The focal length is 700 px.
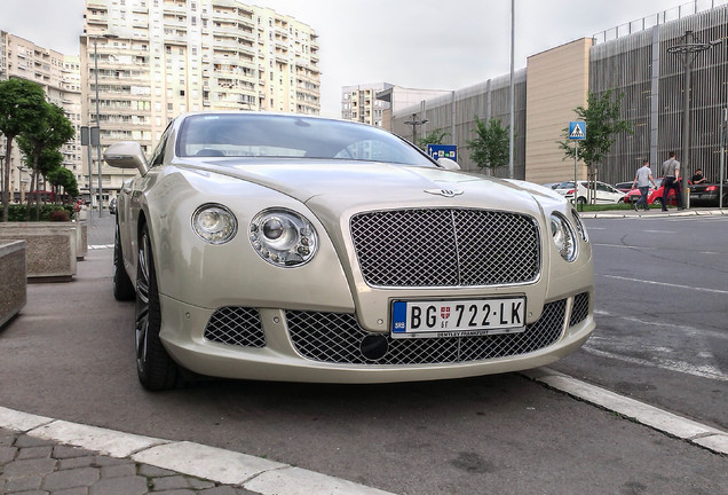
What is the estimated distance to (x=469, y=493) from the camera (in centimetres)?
213

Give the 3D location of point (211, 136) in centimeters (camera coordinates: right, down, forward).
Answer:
(-89, -64, 406)

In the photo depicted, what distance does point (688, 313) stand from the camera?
17.0 feet

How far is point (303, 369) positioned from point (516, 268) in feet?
3.17

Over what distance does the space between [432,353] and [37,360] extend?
228cm

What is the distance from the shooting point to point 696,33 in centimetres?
4062

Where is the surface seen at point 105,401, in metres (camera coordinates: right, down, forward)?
(-1.11, 0.66, 3.00)

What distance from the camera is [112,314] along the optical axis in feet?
17.2

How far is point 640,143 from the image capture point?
4534 cm

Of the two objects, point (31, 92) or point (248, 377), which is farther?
point (31, 92)

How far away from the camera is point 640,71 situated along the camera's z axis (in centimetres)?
4494

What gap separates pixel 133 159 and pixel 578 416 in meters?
3.15

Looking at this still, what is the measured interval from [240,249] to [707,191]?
2749 cm

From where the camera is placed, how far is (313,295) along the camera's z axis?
8.53ft

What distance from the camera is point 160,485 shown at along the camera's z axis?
7.00 feet

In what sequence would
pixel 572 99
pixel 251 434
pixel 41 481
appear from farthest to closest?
pixel 572 99
pixel 251 434
pixel 41 481

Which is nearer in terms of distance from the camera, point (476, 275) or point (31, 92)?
point (476, 275)

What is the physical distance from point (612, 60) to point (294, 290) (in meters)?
50.0

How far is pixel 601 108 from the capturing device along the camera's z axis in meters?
30.7

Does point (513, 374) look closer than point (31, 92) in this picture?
Yes

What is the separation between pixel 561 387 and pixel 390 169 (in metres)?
1.32

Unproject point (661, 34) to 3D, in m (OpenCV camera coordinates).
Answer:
(18.48, -13.21, 43.31)

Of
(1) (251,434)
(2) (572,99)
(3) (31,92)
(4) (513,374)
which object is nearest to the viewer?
(1) (251,434)
